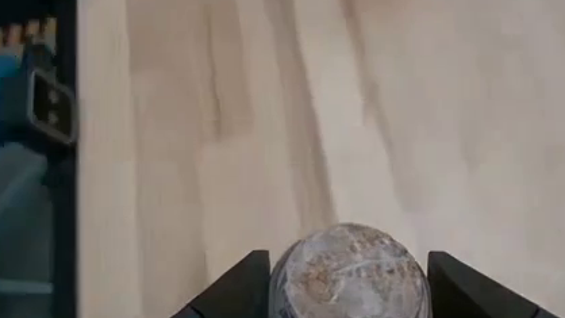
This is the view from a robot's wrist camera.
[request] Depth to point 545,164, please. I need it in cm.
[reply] 28.8
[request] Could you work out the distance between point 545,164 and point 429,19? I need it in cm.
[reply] 14.3
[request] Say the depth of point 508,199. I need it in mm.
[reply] 282
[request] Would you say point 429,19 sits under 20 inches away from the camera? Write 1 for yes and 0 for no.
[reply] 1
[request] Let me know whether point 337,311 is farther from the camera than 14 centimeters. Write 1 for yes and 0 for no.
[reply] 0
